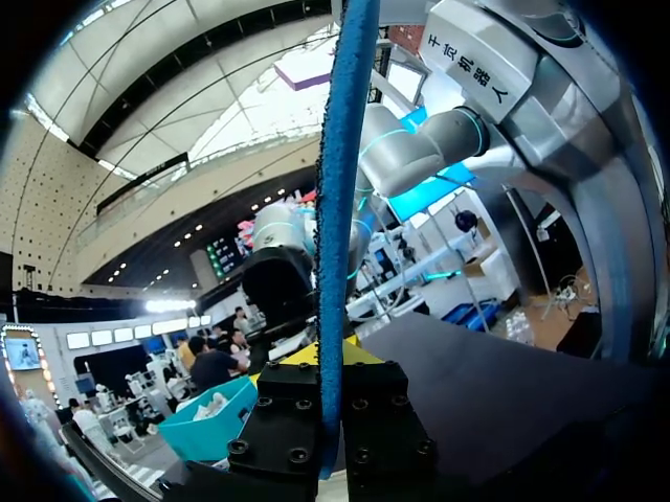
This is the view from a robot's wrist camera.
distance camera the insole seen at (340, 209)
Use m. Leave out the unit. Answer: 0.05
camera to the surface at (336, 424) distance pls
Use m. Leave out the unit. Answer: 0.07
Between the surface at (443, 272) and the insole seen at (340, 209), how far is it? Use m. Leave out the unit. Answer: 4.83
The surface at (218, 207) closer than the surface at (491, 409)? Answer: no
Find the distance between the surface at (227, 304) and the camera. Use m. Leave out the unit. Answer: 6.29
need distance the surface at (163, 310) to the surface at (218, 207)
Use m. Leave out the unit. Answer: 3.61
